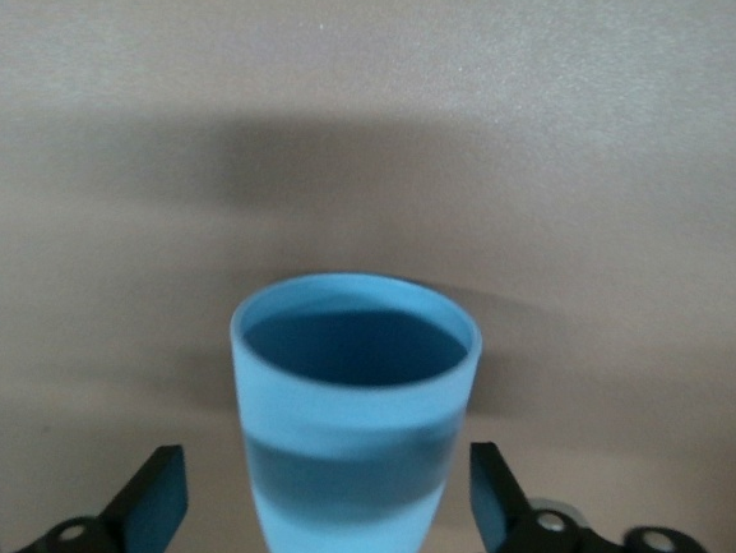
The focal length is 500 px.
### Estimate depth: point x=105, y=150.
Close to 189 millimeters.

### Estimate depth: point x=498, y=459.
Close to 137 millimeters.

### Estimate depth: point x=225, y=256.
Close to 196 millimeters.

